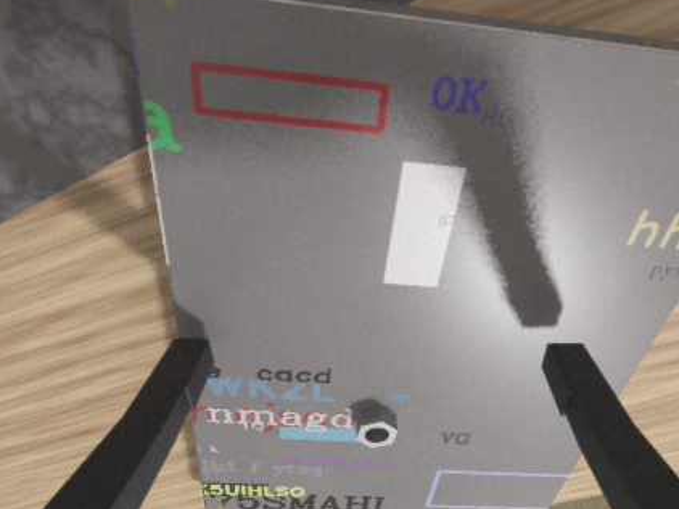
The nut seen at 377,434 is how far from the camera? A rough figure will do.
167 millimetres

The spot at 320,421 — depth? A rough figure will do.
168 millimetres

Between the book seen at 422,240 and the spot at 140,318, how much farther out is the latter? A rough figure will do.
48 millimetres

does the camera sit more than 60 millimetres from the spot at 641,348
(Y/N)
Y

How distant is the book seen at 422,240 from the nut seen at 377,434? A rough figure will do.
79 millimetres

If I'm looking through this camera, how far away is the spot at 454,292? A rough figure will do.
136 millimetres

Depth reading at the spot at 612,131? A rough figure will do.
110 millimetres

